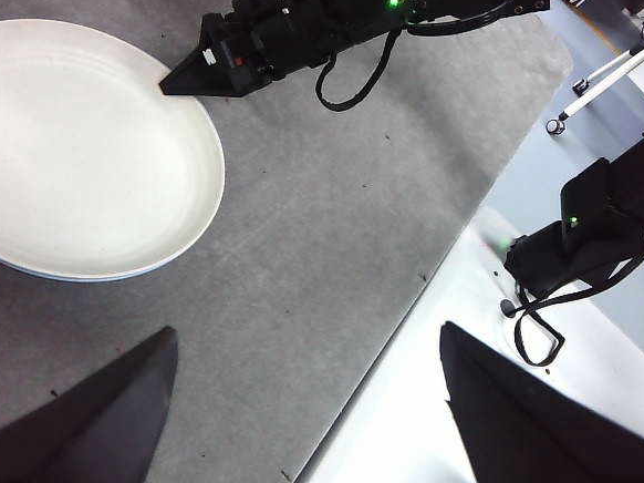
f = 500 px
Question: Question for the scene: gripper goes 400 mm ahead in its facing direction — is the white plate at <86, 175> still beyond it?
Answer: No.

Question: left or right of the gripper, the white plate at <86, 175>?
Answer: Left.

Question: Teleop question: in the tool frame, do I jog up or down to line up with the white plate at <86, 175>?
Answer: Down.

